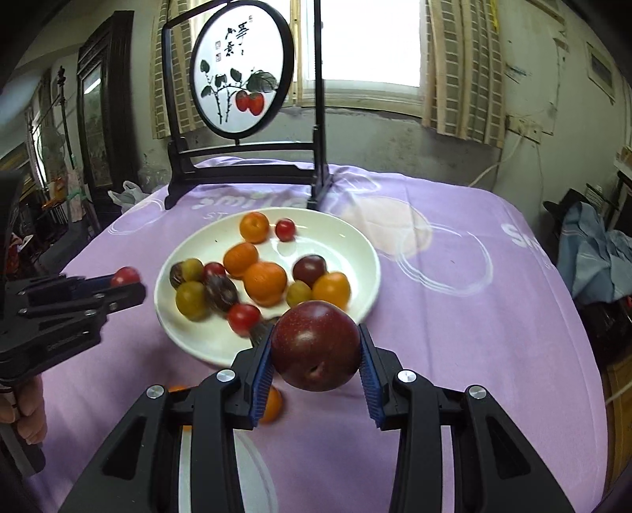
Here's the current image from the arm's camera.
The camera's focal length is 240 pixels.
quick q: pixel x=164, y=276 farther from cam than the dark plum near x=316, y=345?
yes

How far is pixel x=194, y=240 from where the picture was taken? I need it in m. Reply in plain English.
Pixel x=194, y=240 appears at a camera distance of 0.310 m.

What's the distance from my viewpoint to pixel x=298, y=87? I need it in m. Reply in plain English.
Measured from the camera, pixel x=298, y=87 is 0.819 m away.

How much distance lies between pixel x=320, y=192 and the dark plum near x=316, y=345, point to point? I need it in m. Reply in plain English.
The Euclidean distance from pixel x=320, y=192 to the dark plum near x=316, y=345 measures 0.371 m.

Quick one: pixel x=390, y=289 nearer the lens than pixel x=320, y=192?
yes

